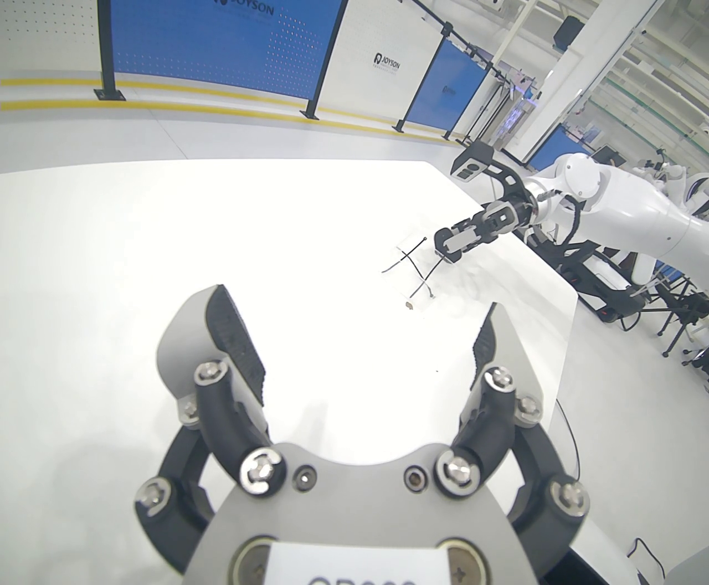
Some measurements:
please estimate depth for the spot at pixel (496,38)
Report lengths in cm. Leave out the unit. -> 382.0
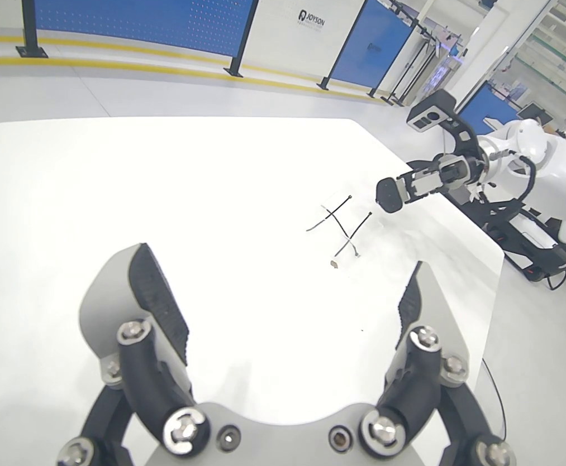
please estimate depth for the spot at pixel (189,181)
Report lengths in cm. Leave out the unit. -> 36.5
